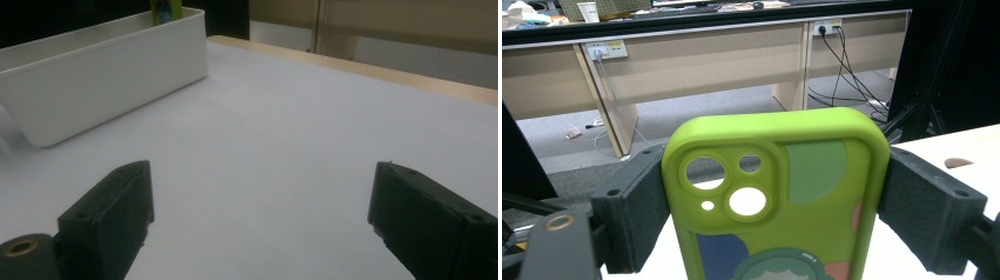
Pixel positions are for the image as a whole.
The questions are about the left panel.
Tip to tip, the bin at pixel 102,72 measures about 256 mm.
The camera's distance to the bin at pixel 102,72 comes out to 333 mm.
